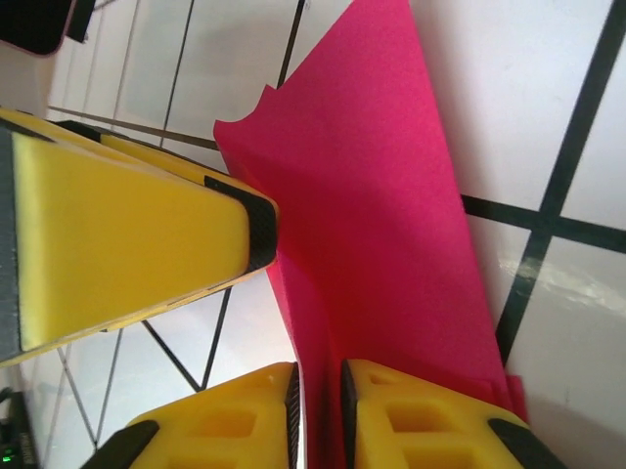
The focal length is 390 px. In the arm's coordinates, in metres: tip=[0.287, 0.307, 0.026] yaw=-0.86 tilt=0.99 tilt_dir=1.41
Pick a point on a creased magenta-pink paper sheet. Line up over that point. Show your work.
Creased magenta-pink paper sheet: at (375, 277)
Spot straight below the gripper: (343, 377)
Offset right in the image ≈ 0.009 m
Offset up in the image ≈ 0.025 m
Image right, in the arm's axes = (cos(yaw), sin(yaw)) = (cos(-0.86), sin(-0.86)) = (0.652, -0.758)
Image up, in the arm's axes = (-sin(yaw), cos(yaw)) = (0.758, 0.652)
Move = offset right × image right + offset up × image up = 0.009 × (0.652, -0.758) + 0.025 × (0.758, 0.652) = (0.025, 0.009) m
Target = tip + move = (0.287, 0.307) + (0.025, 0.009) = (0.312, 0.316) m
Distance to move = √(0.025² + 0.009²) = 0.027 m
Lined up before moving (within 0.02 m)? 0.027 ≥ 0.02, so no
